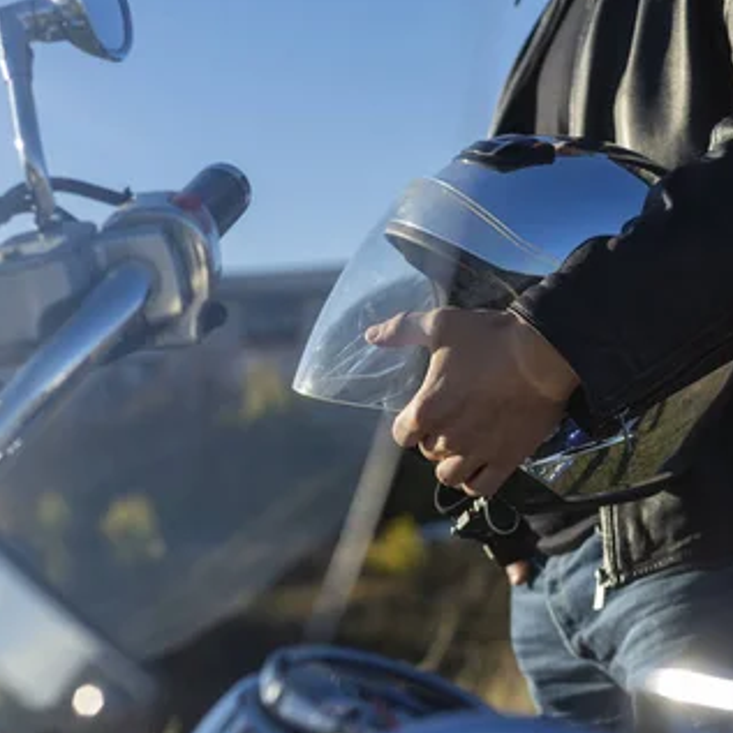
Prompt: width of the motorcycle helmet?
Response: About 0.26 m.

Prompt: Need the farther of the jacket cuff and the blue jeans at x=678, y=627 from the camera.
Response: The blue jeans.

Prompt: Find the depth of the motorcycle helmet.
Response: About 1.80 m.

